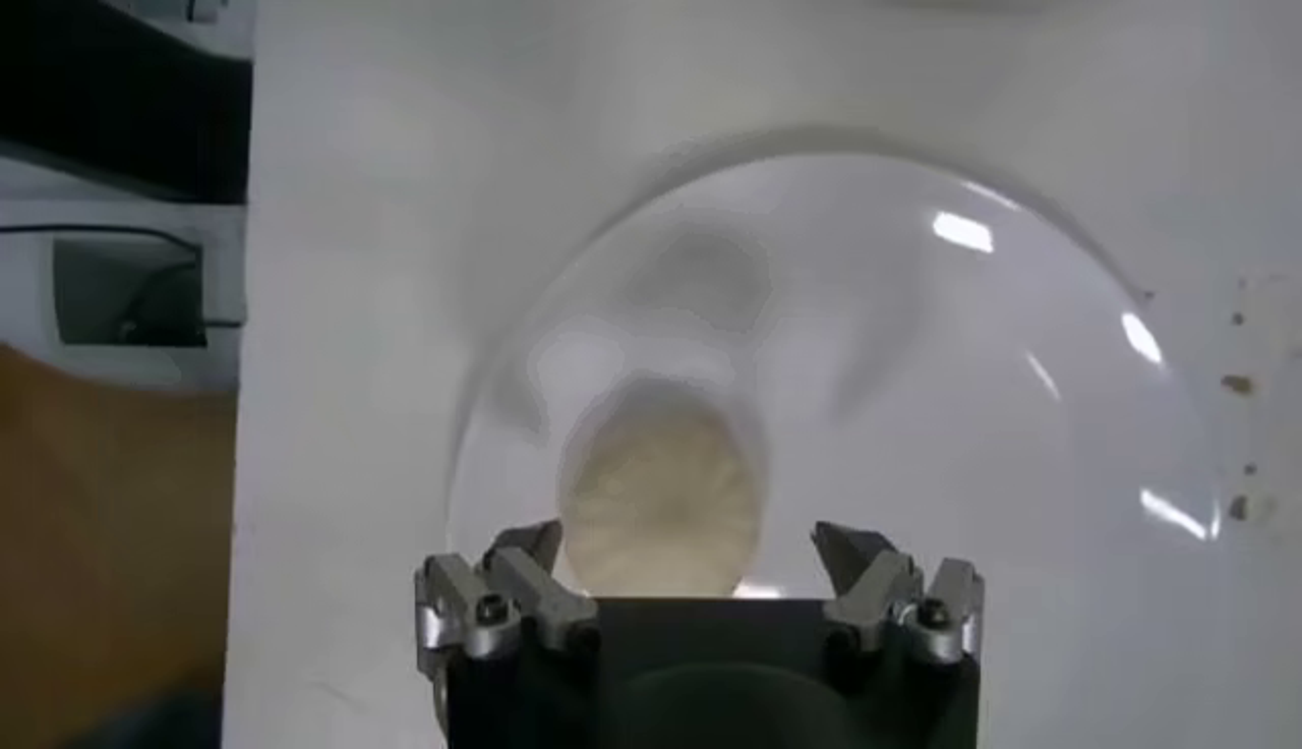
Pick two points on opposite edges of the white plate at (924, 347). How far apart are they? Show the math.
Actual size: about 31.4 cm
Opposite edges: (541, 302), (1222, 554)
Size in pixels = sqrt((1222 - 541)^2 + (554 - 302)^2) = 726 px
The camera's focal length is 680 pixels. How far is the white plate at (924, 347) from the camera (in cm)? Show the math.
Depth = focal length * actual size / size in pixels = 680 * 31.4 / 726 = 29.4 cm
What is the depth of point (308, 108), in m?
0.289
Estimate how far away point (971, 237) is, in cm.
28.2
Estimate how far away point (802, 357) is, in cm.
29.1
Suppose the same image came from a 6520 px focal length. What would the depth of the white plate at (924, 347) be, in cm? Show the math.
Depth = focal length * actual size / size in pixels = 6520 * 31.4 / 726 = 282.0 cm
